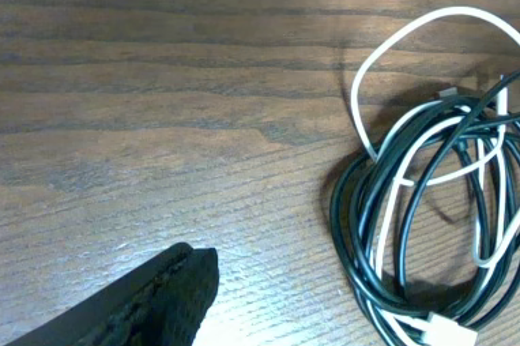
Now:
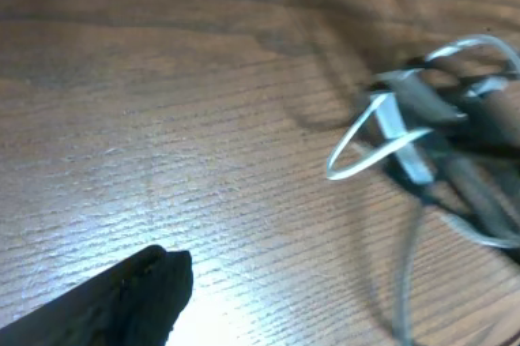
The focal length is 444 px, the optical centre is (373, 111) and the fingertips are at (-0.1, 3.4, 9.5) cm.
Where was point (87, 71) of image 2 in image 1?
[105, 172]
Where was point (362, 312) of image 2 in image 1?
out of view
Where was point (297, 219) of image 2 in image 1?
[304, 305]
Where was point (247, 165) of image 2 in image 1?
[253, 253]
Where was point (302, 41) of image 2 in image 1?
[306, 130]
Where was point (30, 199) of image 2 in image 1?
[48, 296]
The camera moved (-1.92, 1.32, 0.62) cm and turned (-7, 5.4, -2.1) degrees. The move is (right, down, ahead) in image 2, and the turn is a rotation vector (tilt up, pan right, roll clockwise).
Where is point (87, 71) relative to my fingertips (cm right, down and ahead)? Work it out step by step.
Same point in image 1: (105, 172)
Lens distortion: small
Without the rotation = (105, 172) rotated by (7, -5.4, 2.1) degrees = (46, 108)
Parallax in x = 46 - 87 = -41 px
Pixels from centre = 46 - 373 = -327 px
Depth = (focal length * move right - pixels from centre * move ahead) / parallax = (444 * (-1.92) - (-327) * 0.62) / (-41) = (-852.48 - (-202.74)) / (-41) = -649.74 / (-41) = 15.8 cm
Right of the camera = (x - centre x) * depth / focal length = (87 - 373) * 15.8 / 444 = -10.2 cm
Down from the camera = (y - centre y) * depth / focal length = (71 - 111) * 15.8 / 444 = -1.4 cm
From the fingertips = (right, down, depth) - fingertips = (-10.2, -1.4, 15.8) - (-0.1, 3.4, 9.5) = (-10.1, -4.8, 6.3) cm
If I closed now, would that point be between the fingertips? no
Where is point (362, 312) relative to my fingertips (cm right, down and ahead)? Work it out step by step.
Same point in image 1: out of view, so can't triangulate
Depth by eye: about 22.1 cm
Right of the camera = (x - centre x) * depth / focal length = (362 - 373) * 22.1 / 444 = -0.5 cm
Down from the camera = (y - centre y) * depth / focal length = (312 - 111) * 22.1 / 444 = 10.0 cm
From the fingertips = (right, down, depth) - fingertips = (-0.5, 10.0, 22.1) - (-0.1, 3.4, 9.5) = (-0.4, 6.6, 12.6) cm
If I closed now, would that point be between the fingertips? no
